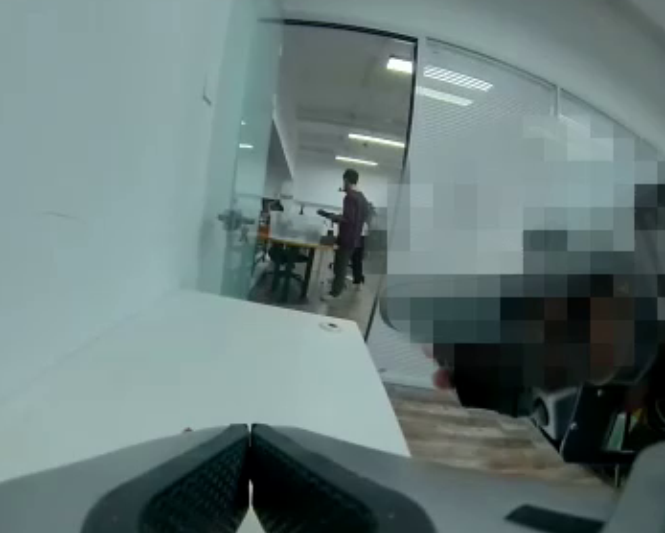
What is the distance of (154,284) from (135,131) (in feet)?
1.26

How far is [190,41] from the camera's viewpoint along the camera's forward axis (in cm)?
59.2

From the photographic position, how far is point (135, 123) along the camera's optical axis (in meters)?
0.45

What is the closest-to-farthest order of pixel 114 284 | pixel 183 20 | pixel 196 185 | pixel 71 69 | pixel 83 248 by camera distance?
1. pixel 71 69
2. pixel 83 248
3. pixel 114 284
4. pixel 183 20
5. pixel 196 185

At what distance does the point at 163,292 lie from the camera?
0.70 m

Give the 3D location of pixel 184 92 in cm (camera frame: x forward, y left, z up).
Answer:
(63.2, 36.0, 47.1)

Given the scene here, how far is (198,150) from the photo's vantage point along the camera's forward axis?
2.572 feet

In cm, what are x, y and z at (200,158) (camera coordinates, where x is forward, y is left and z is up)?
(80.9, 39.6, 34.9)

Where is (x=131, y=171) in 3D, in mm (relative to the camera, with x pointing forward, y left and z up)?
(466, 386, 199)

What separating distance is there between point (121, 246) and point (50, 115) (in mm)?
292

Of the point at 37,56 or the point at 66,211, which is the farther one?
the point at 66,211

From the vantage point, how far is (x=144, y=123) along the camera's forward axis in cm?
48.0

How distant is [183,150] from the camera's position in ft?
2.25

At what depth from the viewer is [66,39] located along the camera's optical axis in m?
0.23

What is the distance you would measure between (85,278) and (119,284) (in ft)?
0.38

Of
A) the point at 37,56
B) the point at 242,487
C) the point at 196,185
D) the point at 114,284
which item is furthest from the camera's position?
the point at 196,185

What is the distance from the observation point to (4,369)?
0.666 feet

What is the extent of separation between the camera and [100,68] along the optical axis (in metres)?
0.31

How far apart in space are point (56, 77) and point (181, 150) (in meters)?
0.44

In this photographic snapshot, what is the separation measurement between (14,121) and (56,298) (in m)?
0.26

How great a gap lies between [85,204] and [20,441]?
363 millimetres

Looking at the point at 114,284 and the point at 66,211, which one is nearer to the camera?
the point at 66,211

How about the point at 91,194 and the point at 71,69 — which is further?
the point at 91,194
